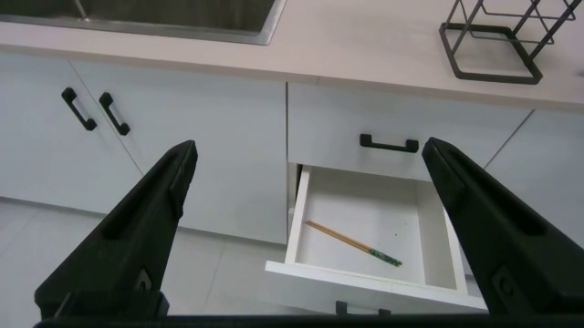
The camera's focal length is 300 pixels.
Input: If you measured from the camera, would pixel [426, 281] or pixel [354, 217] be closer?
Output: pixel [426, 281]
Input: Which is nearer to us in this shot, pixel [4, 125] or pixel [52, 219]?
Output: pixel [4, 125]
Input: please estimate depth for the chopsticks at [351, 243]
Roughly is fine.
Output: 28 in
Input: what depth is pixel [9, 161] at
Roughly is fine.
Output: 33 in
Input: Is pixel [370, 266] farther from the camera than pixel [102, 261], or is it the other way around?
Output: pixel [370, 266]
